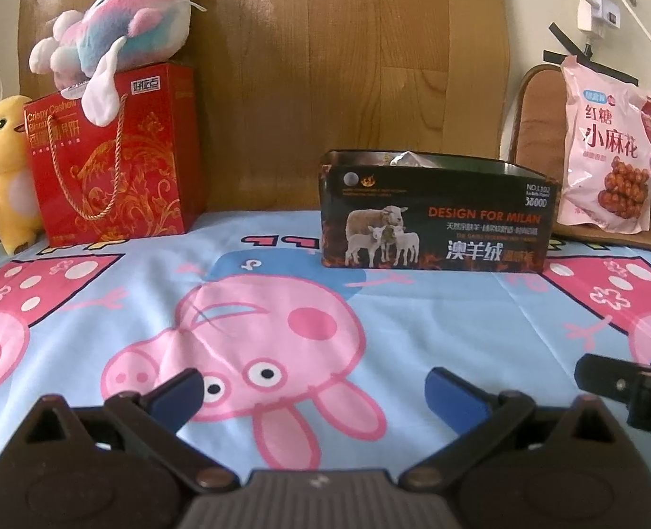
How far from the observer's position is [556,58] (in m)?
0.371

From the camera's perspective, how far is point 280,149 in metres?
0.440

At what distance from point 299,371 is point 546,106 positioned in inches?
18.94

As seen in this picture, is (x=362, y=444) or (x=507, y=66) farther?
(x=507, y=66)

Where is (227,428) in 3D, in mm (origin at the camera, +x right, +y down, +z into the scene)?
(-44, 73, 142)

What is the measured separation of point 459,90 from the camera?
0.396 meters

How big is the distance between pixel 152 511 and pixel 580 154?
0.511 metres

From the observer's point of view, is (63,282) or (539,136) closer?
(63,282)

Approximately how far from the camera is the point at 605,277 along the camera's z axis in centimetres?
26.3

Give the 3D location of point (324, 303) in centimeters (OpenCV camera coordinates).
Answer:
(0.0, 2.6, 23.5)

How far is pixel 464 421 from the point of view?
0.342 feet

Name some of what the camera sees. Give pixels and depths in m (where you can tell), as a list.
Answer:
- pink snack bag (609, 153): 0.330 m
- wooden board (334, 68): 0.390 m
- red gift bag (116, 158): 0.308 m
- yellow plush (7, 167)
- dark open-topped box (436, 219): 0.260 m
- pink-blue plush (121, 34): 0.246 m

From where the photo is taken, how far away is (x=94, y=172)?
1.071ft

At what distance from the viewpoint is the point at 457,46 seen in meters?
0.364

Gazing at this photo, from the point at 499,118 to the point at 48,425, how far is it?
530 millimetres

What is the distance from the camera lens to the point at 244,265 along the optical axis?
0.288 metres

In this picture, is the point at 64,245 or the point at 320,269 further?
the point at 64,245

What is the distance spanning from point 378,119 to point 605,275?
323 millimetres
